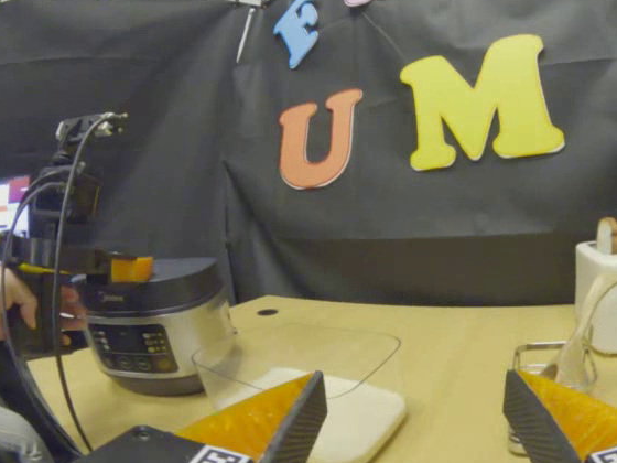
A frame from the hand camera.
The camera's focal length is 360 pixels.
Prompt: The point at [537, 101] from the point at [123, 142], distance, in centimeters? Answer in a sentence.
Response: A straight line from the point at [537, 101] to the point at [123, 142] would be 129.4 centimeters long.

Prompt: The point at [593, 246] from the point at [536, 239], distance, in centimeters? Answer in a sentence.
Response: A straight line from the point at [593, 246] to the point at [536, 239] would be 12.8 centimeters long.

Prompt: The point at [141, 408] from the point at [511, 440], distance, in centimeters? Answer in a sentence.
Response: A straight line from the point at [141, 408] to the point at [511, 440] would be 49.7 centimeters long.

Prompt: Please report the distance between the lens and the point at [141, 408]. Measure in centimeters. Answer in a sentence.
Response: Relative to the camera, the point at [141, 408] sits at a depth of 44.0 centimeters.

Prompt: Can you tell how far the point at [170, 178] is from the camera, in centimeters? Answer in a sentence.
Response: Measured from the camera, the point at [170, 178] is 128.2 centimeters away.

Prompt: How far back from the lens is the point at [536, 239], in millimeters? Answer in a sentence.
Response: Measured from the camera, the point at [536, 239] is 630 millimeters away.

